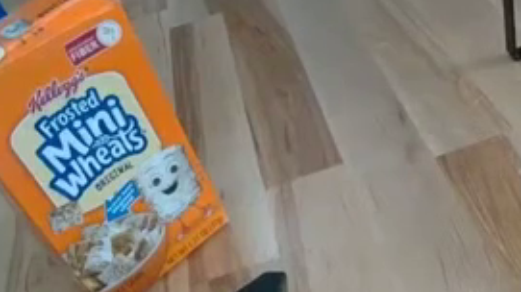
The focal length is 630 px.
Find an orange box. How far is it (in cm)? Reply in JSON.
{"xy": [45, 89], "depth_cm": 23.0}
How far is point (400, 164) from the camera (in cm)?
32.3
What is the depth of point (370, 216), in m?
0.301
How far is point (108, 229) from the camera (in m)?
0.266
